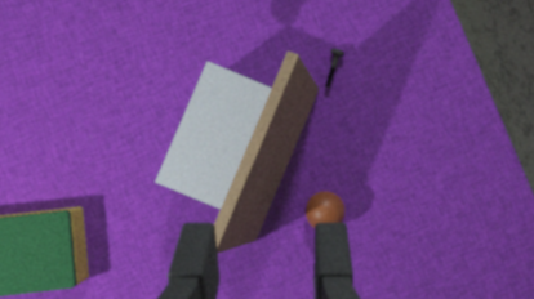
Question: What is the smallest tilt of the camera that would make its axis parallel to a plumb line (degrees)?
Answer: Roughly 2 degrees

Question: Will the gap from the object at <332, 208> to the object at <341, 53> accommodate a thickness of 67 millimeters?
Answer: Yes

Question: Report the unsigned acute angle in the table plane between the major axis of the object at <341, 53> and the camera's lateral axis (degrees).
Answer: Roughly 73 degrees

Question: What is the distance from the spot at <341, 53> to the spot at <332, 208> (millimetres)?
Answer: Roughly 157 millimeters

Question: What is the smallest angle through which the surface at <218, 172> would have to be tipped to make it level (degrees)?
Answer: Roughly 0 degrees

